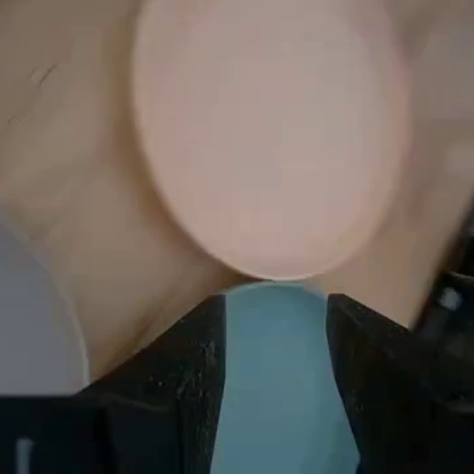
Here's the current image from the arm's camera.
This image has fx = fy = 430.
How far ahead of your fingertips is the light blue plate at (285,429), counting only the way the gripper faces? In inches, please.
4.9 in
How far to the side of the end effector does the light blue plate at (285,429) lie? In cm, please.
right 1.7 cm
